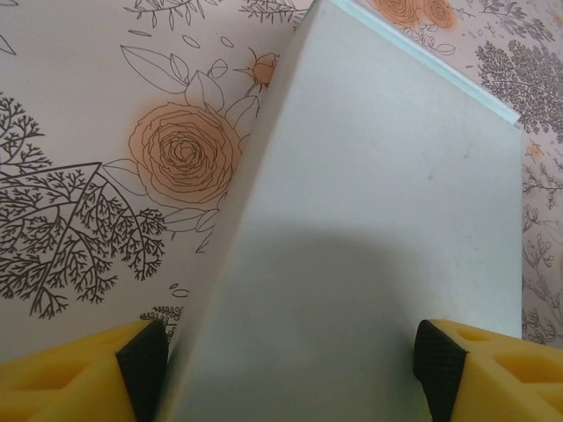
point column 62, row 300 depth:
10 centimetres
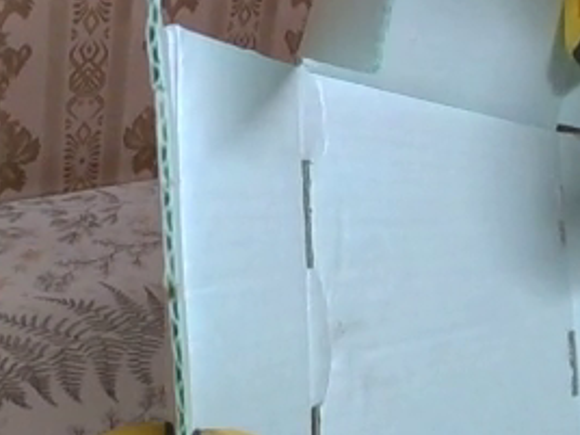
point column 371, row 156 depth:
18 centimetres
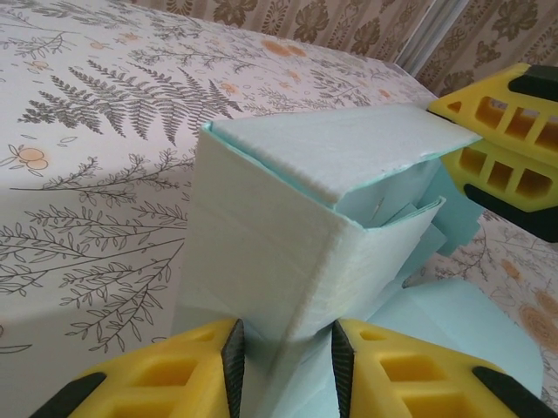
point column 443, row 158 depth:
15 centimetres
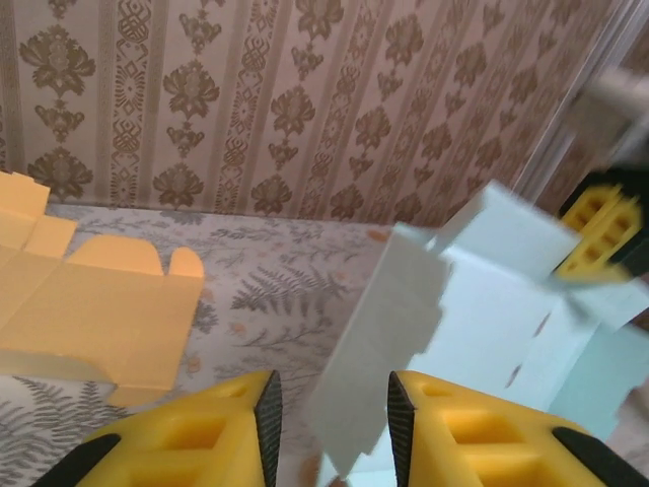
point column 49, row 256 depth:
40 centimetres
